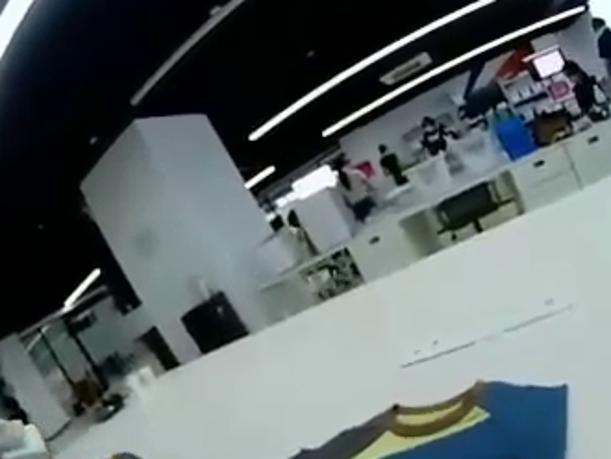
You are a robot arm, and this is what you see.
Prompt: Which one is more distant from the lens: the point at column 87, row 189 or the point at column 165, row 434? Answer in a sentence.
Response: Measured from the camera, the farther of the point at column 87, row 189 and the point at column 165, row 434 is the point at column 87, row 189.

Prompt: What's the distance to the point at column 165, row 252 from the camera position? Answer in a sentence.
Response: The point at column 165, row 252 sits 10.5 ft from the camera.

Prompt: i need the depth for the point at column 445, row 356
Answer in a sentence.
Response: Relative to the camera, the point at column 445, row 356 sits at a depth of 1.8 ft.

Prompt: So how far away from us is the point at column 223, row 265 in this picture? Answer in a sentence.
Response: The range from the camera to the point at column 223, row 265 is 10.2 ft.

